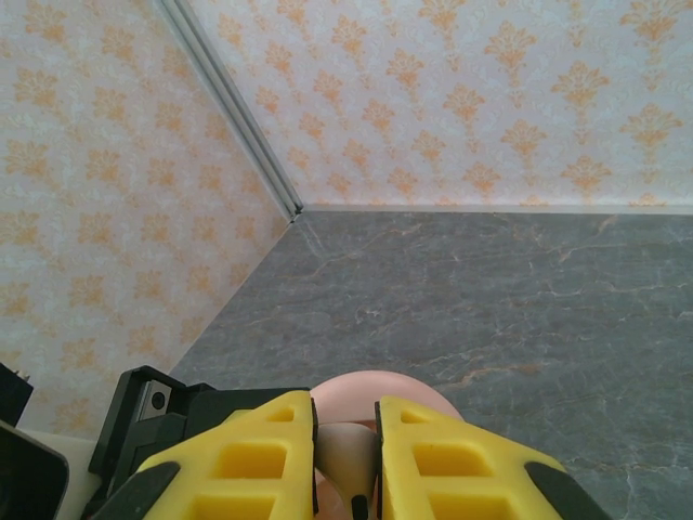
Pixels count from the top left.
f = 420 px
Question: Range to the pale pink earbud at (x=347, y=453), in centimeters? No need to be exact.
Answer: 8 cm

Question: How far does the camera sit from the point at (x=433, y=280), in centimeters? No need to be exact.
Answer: 58 cm

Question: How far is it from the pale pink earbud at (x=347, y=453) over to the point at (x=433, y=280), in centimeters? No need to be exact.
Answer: 52 cm

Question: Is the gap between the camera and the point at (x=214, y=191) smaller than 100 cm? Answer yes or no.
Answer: Yes

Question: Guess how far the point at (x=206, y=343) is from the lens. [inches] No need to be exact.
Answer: 27 in

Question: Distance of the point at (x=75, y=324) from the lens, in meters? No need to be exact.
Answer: 0.62 m

